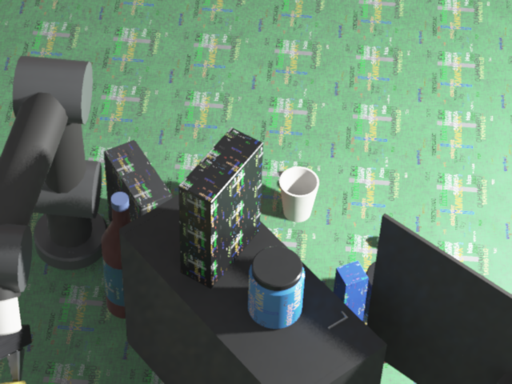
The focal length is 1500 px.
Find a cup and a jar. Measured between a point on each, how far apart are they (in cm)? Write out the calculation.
Cup: pixel (298, 193), depth ≈ 294.7 cm
Jar: pixel (276, 287), depth ≈ 229.3 cm
Offset across the image ≈ 15.3 cm
Depth offset = 294.7 - 229.3 = 65.4 cm
Distance = √(offset across the image² + depth offset²) = √(15.3² + 65.4²) = 67.2 cm
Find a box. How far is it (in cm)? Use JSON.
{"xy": [220, 207], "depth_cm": 229.9}
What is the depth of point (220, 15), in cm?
330.5
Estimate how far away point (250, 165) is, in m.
2.329
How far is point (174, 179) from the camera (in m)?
2.995
